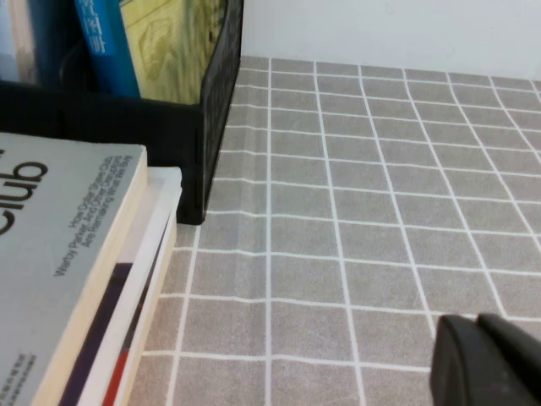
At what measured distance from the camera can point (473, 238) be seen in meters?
0.390

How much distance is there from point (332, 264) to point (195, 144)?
0.402 feet

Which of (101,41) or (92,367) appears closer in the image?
(92,367)

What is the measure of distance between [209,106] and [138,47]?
56mm

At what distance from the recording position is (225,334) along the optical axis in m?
0.296

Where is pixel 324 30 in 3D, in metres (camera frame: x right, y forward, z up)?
(0.061, 0.571, 0.204)

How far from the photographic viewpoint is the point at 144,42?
33.0cm

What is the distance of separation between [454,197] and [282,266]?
17.4 cm

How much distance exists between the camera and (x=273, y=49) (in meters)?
0.583

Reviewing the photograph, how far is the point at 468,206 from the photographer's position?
419 mm

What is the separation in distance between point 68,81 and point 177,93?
0.092 m

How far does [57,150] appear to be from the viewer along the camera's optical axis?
29.1cm

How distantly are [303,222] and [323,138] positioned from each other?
0.122 metres

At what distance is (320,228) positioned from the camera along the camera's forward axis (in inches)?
14.81

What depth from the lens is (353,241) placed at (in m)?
0.370

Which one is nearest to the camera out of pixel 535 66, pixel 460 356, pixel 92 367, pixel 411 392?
pixel 460 356

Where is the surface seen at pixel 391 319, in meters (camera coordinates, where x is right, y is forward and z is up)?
(0.077, 0.321, -0.066)

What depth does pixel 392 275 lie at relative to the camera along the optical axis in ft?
1.147

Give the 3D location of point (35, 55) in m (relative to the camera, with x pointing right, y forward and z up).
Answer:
(-0.153, 0.339, 0.104)

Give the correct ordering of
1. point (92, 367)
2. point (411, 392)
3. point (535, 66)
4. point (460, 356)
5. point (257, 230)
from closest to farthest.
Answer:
point (460, 356)
point (92, 367)
point (411, 392)
point (257, 230)
point (535, 66)

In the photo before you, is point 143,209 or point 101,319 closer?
point 101,319

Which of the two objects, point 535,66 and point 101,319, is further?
point 535,66
